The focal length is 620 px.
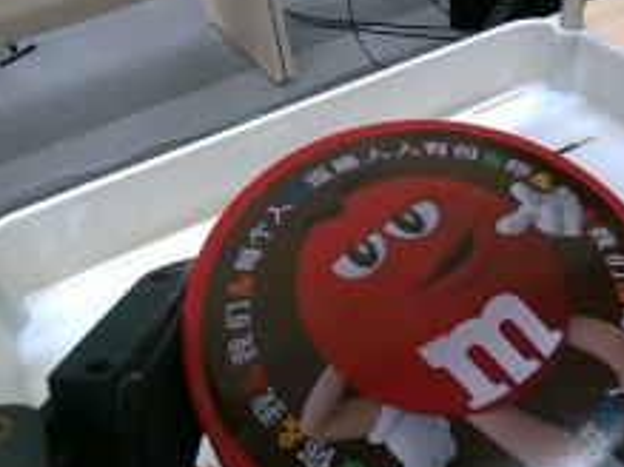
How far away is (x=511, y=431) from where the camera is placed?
0.067 meters

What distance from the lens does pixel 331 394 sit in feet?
0.234

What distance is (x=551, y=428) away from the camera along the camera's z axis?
0.219 ft

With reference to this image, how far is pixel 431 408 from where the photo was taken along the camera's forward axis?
0.069m

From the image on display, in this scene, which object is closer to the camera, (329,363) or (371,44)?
(329,363)

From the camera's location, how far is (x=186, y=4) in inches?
91.11

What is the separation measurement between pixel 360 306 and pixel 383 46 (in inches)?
69.95

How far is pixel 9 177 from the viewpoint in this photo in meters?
1.623

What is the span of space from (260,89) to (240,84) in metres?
0.078

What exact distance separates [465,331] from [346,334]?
1.5 centimetres

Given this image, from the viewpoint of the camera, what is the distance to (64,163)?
1.635 metres

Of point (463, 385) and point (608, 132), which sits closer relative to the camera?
point (463, 385)

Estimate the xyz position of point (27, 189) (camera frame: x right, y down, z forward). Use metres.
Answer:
(-0.685, -0.106, 1.571)

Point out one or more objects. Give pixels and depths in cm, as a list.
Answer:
- round red candy tin (437, 337): 7.5 cm

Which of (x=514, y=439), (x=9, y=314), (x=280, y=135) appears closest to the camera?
(x=514, y=439)

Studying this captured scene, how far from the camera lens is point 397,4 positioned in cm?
189.3

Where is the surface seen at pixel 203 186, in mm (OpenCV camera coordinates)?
(-51, -22, 303)

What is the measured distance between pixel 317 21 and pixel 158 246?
1.751 m
